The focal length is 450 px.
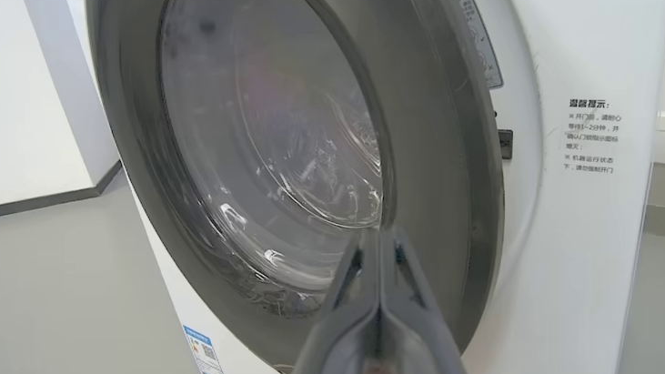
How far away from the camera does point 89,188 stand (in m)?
1.92

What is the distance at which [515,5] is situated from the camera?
0.27m

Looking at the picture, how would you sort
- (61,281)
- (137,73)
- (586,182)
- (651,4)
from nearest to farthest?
(651,4), (586,182), (137,73), (61,281)

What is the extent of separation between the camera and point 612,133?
259 millimetres

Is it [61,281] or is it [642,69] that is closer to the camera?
[642,69]

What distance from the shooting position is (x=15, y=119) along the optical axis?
1824mm

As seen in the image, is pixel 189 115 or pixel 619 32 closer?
pixel 619 32

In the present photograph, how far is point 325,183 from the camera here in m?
0.47

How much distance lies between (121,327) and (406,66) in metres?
0.99

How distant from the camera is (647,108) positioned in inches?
9.66

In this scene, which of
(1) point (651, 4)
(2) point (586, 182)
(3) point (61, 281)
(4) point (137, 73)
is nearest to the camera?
(1) point (651, 4)

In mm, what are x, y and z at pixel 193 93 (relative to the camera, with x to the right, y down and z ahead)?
(-151, -101, 501)

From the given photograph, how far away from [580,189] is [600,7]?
11.1 cm

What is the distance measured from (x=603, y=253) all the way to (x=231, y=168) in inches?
15.46

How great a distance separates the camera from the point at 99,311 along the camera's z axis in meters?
1.09

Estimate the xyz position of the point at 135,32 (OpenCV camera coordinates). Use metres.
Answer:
(-0.194, -0.152, 0.457)

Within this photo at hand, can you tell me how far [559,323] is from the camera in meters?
0.33

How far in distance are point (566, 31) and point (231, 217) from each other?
409mm

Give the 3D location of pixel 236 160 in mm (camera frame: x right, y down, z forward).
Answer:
(-111, -30, 527)

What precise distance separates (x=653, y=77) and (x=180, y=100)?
0.44 m

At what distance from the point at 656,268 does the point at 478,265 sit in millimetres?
862

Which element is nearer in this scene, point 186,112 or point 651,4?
point 651,4

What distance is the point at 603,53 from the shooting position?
0.25 metres
